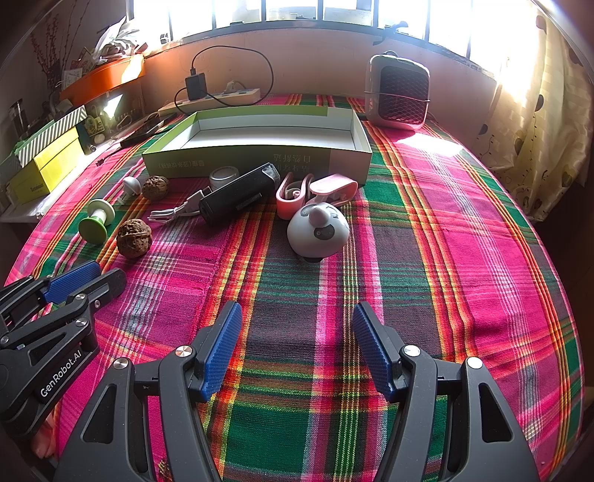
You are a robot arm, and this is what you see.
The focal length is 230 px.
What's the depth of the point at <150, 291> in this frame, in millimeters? 131 millimeters
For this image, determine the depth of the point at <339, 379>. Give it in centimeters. 9.9 centimeters
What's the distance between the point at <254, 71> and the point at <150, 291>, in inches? 23.2 inches
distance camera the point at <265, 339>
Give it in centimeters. 11.4 centimeters
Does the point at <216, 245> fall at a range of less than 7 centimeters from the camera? No
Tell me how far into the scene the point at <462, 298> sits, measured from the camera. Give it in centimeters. 12.6 centimeters
